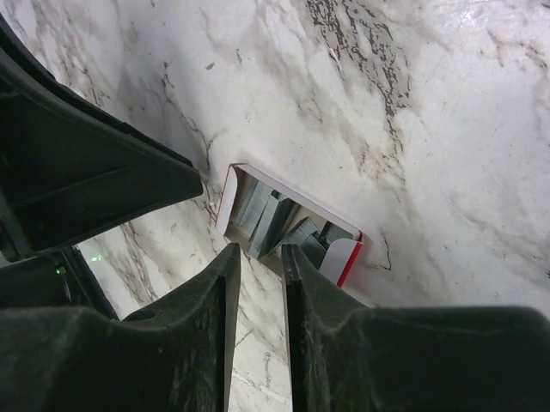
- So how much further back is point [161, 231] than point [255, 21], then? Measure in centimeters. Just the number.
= 8.1
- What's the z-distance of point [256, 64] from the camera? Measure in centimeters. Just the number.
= 15.2
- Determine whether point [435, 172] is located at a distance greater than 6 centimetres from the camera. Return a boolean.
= True
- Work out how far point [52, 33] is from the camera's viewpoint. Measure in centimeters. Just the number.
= 25.5
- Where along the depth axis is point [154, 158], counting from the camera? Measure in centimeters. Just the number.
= 15.6
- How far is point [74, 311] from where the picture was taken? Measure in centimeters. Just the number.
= 3.5
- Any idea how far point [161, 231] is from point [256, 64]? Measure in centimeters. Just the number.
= 13.0
